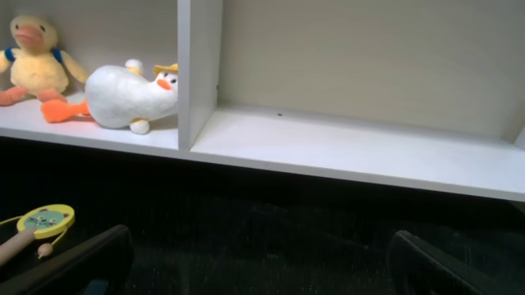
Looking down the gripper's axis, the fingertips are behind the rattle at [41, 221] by 15 cm.
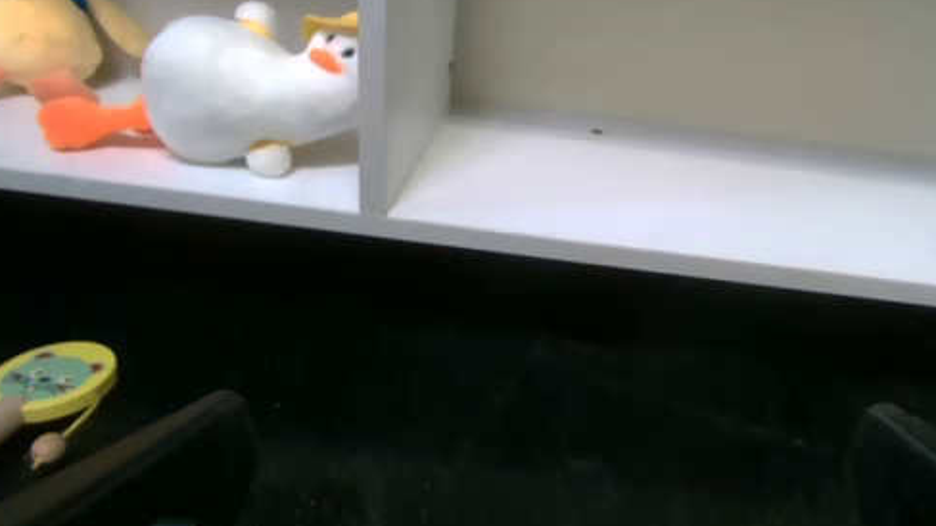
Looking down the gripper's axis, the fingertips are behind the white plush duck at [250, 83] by 24 cm.
